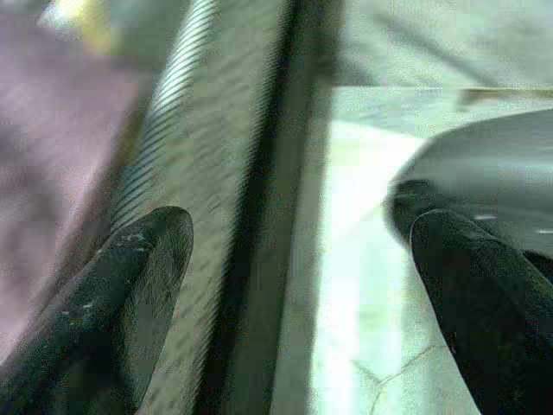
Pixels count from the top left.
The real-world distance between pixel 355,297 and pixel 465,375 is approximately 44.6 cm.
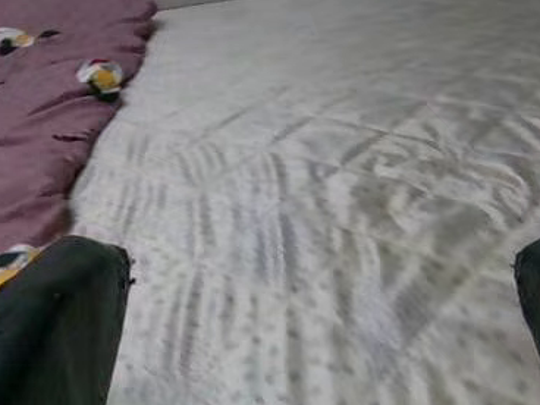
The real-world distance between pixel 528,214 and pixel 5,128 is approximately 58.5 cm.
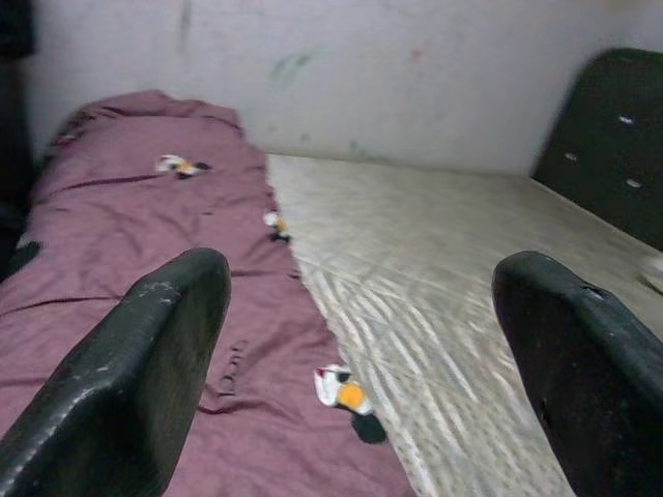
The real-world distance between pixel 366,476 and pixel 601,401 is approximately 45.2 cm.
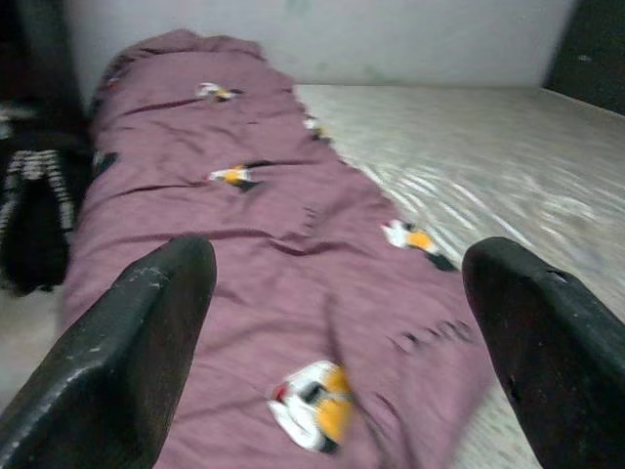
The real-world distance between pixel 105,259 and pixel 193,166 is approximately 26.8 cm.
